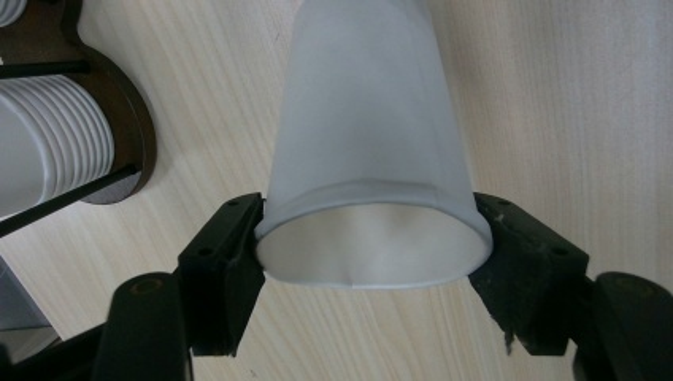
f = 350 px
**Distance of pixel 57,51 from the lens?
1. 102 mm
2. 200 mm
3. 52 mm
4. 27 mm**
2

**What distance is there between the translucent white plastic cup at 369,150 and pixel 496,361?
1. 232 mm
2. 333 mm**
1

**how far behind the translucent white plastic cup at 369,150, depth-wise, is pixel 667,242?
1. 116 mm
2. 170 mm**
1

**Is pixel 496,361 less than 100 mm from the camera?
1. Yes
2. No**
2

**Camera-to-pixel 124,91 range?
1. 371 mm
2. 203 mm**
2

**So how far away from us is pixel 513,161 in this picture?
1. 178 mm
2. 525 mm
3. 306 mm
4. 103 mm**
1

